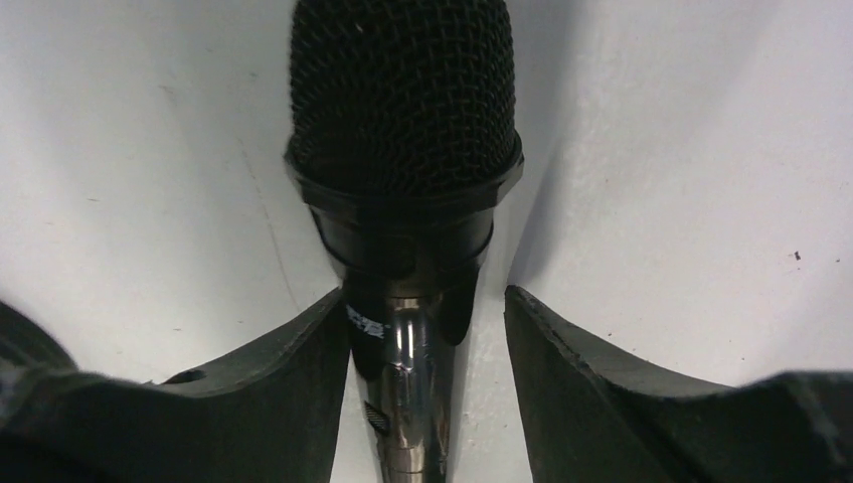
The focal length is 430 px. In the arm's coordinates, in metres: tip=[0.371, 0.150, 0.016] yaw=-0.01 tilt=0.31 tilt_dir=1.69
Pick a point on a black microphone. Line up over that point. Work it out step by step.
Black microphone: pixel (403, 158)
Spot straight below the gripper: (428, 292)
Error right in the image ≈ -0.003 m
Error up in the image ≈ 0.067 m
Image right, in the arm's axes = (cos(yaw), sin(yaw)) = (cos(-0.01), sin(-0.01)) = (1.000, -0.010)
Image up, in the arm's axes = (-sin(yaw), cos(yaw)) = (0.010, 1.000)
Move = error right · image right + error up · image up = -0.003 · (1.000, -0.010) + 0.067 · (0.010, 1.000) = (-0.002, 0.067) m
Goal = tip + move = (0.371, 0.150) + (-0.002, 0.067) = (0.369, 0.217) m
Distance to move = √((-0.002)² + 0.067²) = 0.067 m
Lined up before the move (within 0.02 m)? 0.067 ≥ 0.02, so no
